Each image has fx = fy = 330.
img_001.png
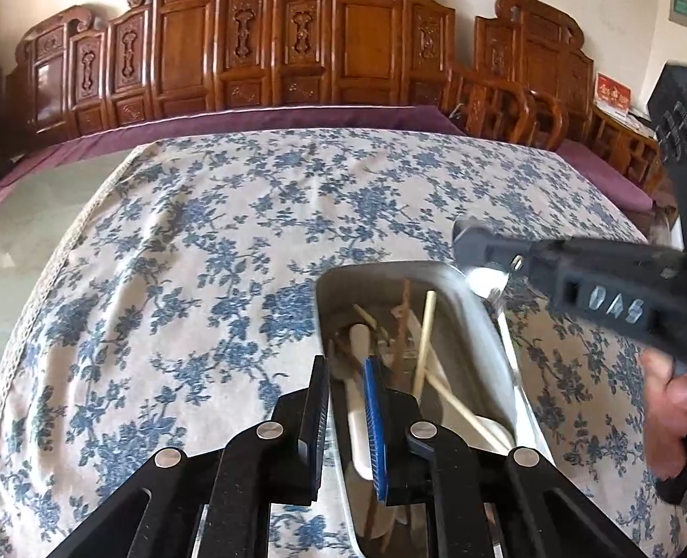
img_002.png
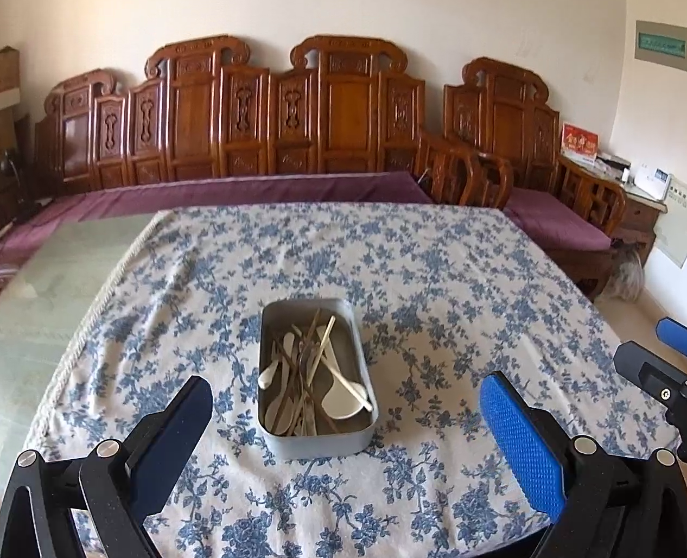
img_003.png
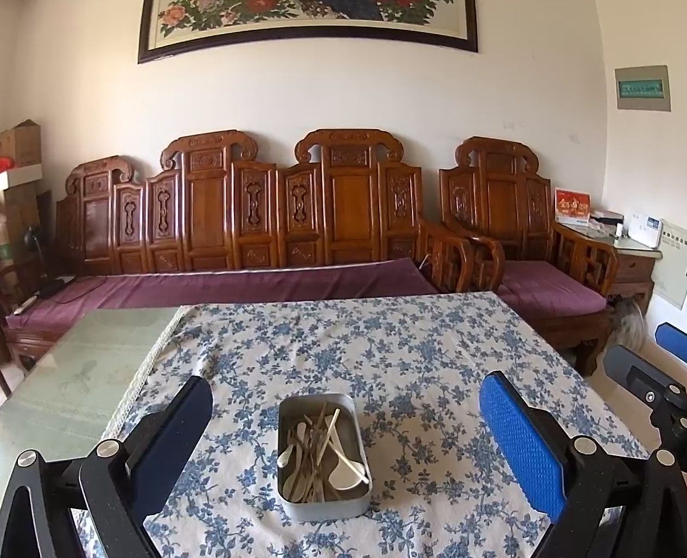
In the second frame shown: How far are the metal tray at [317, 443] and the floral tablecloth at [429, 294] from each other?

Just about 35.1 centimeters.

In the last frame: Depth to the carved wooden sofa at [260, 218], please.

Maybe 155.3 centimeters.

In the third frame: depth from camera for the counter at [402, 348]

About 74.9 centimeters.

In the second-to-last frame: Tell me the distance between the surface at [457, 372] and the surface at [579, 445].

I get 38.6 centimeters.

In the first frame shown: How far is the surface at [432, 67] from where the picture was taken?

109.6 centimeters from the camera.

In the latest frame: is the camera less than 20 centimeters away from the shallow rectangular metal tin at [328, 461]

no

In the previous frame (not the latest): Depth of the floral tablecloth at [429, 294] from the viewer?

That's 57.2 centimeters.

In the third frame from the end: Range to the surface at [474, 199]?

It's about 45.5 centimeters away.

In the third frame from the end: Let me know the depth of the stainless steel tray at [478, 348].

The depth is 23.8 centimeters.

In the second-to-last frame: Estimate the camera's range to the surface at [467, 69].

Its depth is about 129.9 centimeters.

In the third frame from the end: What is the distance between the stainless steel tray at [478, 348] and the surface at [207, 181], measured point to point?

Around 41.9 centimeters, point to point.

